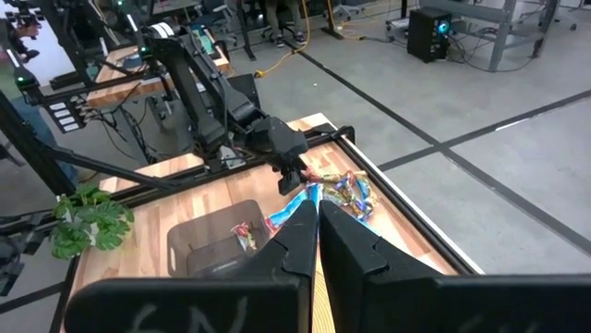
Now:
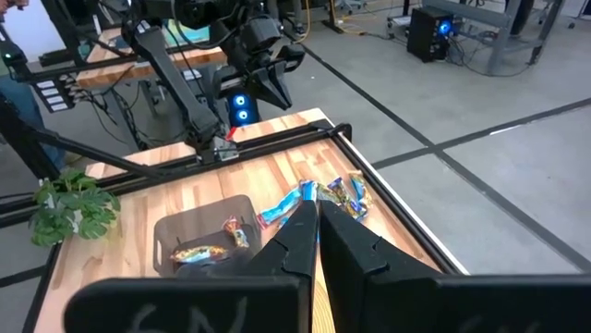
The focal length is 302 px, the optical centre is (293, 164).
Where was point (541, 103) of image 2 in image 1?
[546, 95]
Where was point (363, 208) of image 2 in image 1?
[368, 207]
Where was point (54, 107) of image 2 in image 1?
[66, 128]
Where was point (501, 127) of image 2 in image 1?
[507, 122]
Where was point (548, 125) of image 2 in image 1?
[554, 117]
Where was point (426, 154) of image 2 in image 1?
[432, 152]
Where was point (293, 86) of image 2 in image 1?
[296, 93]
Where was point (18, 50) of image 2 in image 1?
[31, 75]
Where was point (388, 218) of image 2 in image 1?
[395, 217]
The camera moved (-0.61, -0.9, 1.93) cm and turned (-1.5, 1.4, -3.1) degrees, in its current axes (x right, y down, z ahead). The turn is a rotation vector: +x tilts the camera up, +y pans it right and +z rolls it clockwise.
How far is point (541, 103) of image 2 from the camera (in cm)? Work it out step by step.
Same point in image 1: (546, 95)
Lens distortion: small
Corrected for the turn = (546, 95) rotated by (1.5, -1.4, 3.1) degrees = (539, 102)
Shift in x = 539 - 541 = -2 px, too small to triangulate
Estimated depth ≈ 255.8 cm
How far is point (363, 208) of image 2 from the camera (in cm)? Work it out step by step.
Same point in image 1: (368, 207)
Lens distortion: small
Corrected for the turn = (368, 207) rotated by (1.5, -1.4, 3.1) degrees = (358, 202)
Shift in y = 202 - 208 = -6 px, too small to triangulate
Estimated depth ≈ 66.1 cm
